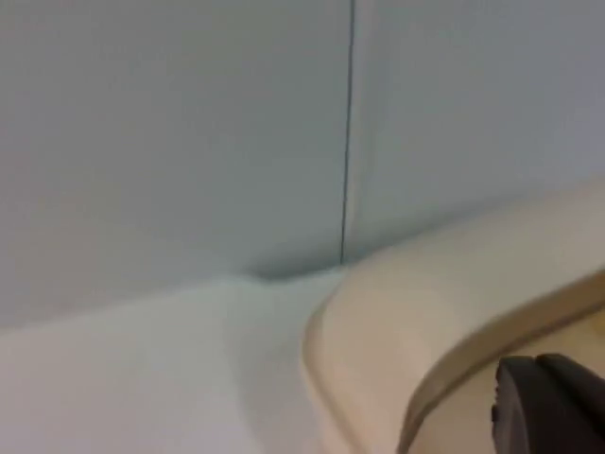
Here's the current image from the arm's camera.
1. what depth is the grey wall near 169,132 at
502 mm.
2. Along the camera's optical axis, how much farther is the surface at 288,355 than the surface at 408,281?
237 mm.
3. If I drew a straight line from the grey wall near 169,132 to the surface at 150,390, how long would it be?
238 mm.
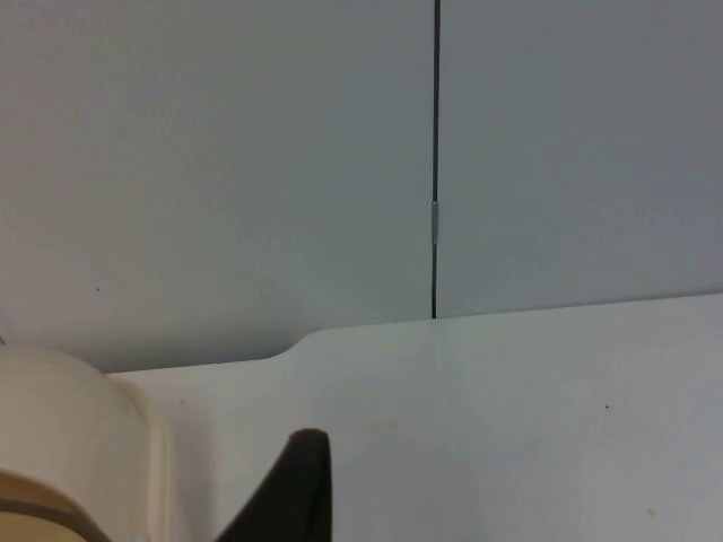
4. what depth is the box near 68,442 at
331 mm.
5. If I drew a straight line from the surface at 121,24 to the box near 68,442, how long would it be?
257 mm.
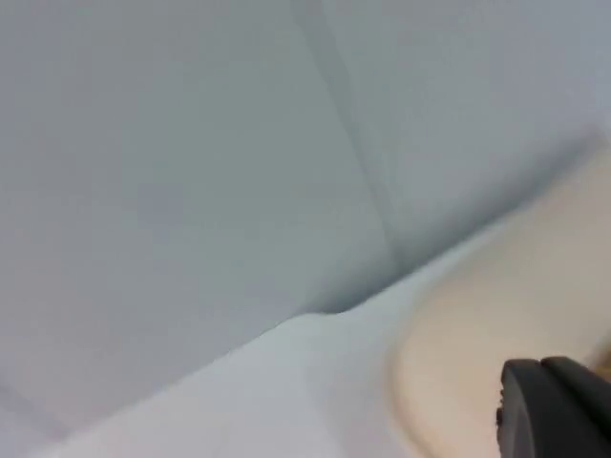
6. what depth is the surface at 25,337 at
491 mm.
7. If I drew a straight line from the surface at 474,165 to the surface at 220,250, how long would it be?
286 mm.
